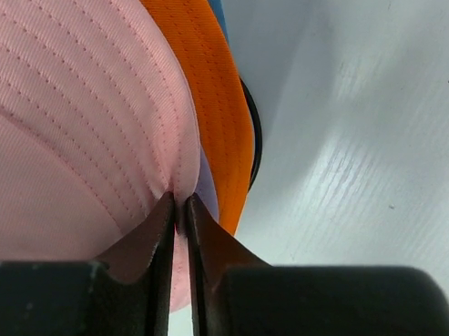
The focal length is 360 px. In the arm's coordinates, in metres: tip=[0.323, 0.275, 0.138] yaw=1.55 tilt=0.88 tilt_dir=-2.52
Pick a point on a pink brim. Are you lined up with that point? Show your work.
Pink brim: pixel (26, 71)
Going straight down, the gripper lands at: (210, 179)
Error right in the picture ≈ -0.038 m
Error up in the picture ≈ 0.050 m
Picture right, in the arm's axes = (cos(yaw), sin(yaw)) = (cos(1.55), sin(1.55)) = (0.021, 1.000)
Picture up, in the arm's axes = (-sin(yaw), cos(yaw)) = (-1.000, 0.021)
Move = error right × picture right + error up × picture up = -0.038 × (0.021, 1.000) + 0.050 × (-1.000, 0.021) = (-0.051, -0.037) m
New position = tip + move = (0.323, 0.275) + (-0.051, -0.037) = (0.272, 0.238) m
Length of the move = √((-0.051)² + (-0.037)²) = 0.063 m
Lined up (within 0.02 m)? 0.063 ≥ 0.02, so no
